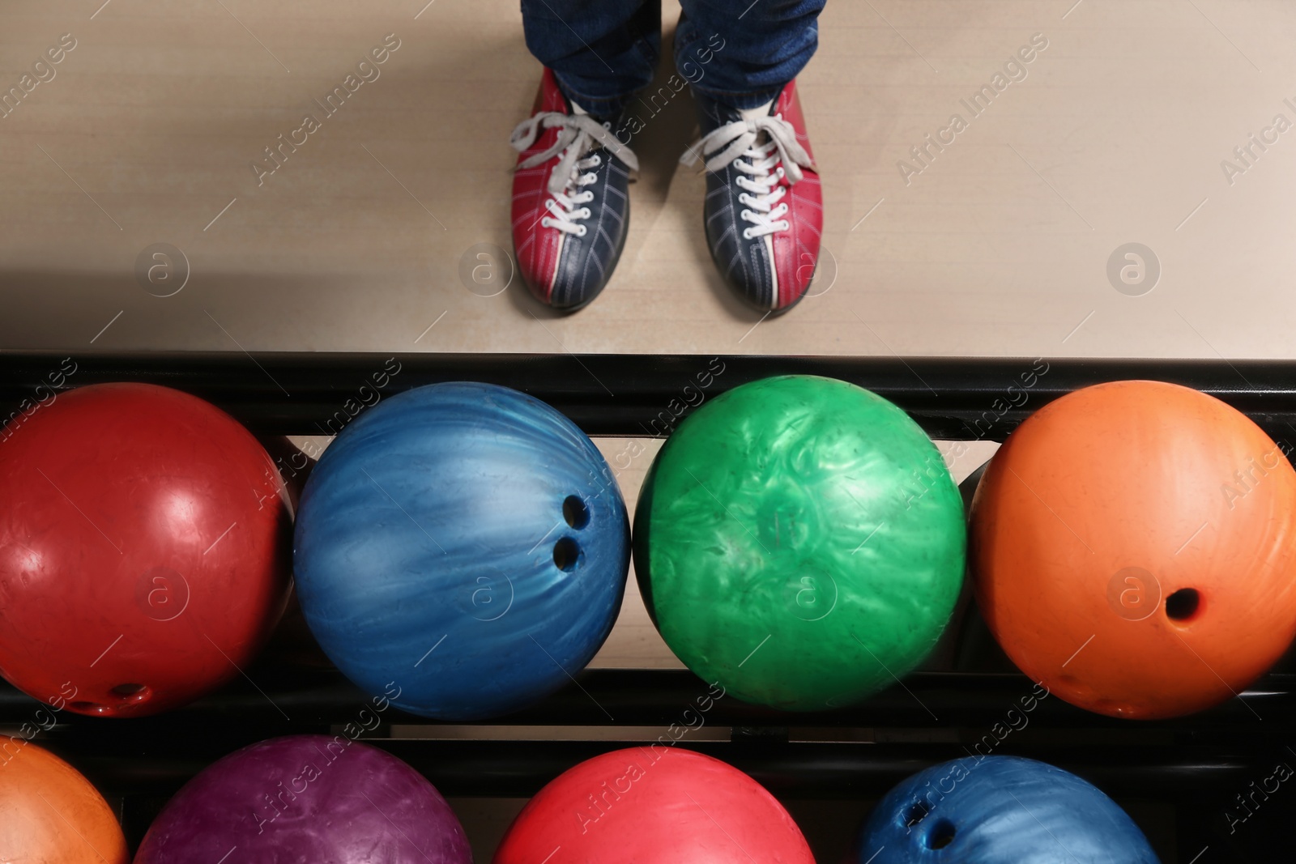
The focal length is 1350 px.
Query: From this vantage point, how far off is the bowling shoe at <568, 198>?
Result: 4.0 feet
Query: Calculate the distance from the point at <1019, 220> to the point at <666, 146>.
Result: 1.1 feet
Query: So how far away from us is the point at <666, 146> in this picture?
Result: 4.2 feet
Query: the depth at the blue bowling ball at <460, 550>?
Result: 2.7 feet
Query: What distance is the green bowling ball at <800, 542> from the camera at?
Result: 2.8 feet
